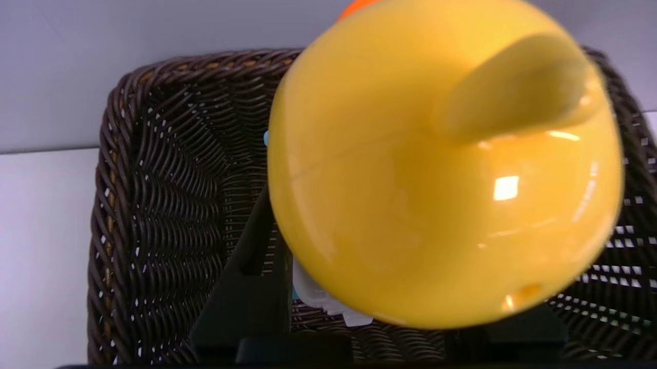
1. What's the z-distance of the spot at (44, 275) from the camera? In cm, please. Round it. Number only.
24
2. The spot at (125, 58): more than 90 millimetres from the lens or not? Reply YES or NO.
YES
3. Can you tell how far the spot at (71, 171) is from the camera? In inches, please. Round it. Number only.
11
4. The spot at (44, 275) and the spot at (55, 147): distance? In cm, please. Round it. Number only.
10
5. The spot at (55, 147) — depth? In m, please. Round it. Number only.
0.27
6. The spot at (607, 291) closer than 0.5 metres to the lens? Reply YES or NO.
YES
